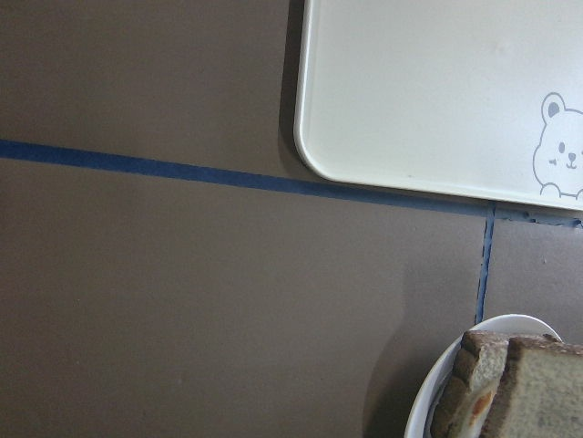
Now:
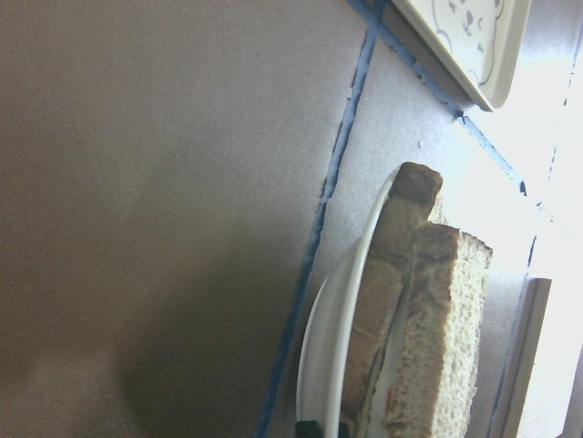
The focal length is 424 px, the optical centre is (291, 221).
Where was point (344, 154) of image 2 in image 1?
[484, 295]
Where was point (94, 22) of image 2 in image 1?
[356, 300]
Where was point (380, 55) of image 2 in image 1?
[498, 226]
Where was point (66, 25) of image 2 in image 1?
[348, 306]
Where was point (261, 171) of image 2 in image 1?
[435, 326]
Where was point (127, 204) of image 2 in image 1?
[378, 364]
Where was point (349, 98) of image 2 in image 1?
[481, 263]
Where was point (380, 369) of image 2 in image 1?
out of view
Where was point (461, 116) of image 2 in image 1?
[580, 223]
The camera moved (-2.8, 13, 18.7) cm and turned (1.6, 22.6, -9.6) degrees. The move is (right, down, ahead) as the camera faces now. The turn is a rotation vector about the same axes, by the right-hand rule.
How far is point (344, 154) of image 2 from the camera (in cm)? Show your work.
Match in image 1: (484, 295)
Lens distortion: small
Corrected for the turn = (484, 295) rotated by (-1.6, -22.6, 9.6) degrees = (292, 316)
Disparity in y = 316 − 154 = 162 px
Pixels from centre = 316 − 221 = 95 px
Depth = (focal length × move down − pixels from centre × move ahead) ÷ disparity = (424 × 13 − 95 × 18.7) ÷ 162 = (5512 − 1776.5) ÷ 162 = 3735.5 ÷ 162 = 23.1 cm
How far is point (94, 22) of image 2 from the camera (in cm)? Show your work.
Match in image 1: (356, 300)
Lens distortion: small
Corrected for the turn = (356, 300) rotated by (-1.6, -22.6, 9.6) degrees = (171, 310)
Disparity in y = 310 − 22 = 288 px
Pixels from centre = 310 − 221 = 89 px
Depth = (focal length × move down − pixels from centre × move ahead) ÷ disparity = (424 × 13 − 89 × 18.7) ÷ 288 = (5512 − 1664.3) ÷ 288 = 3847.7 ÷ 288 = 13.4 cm
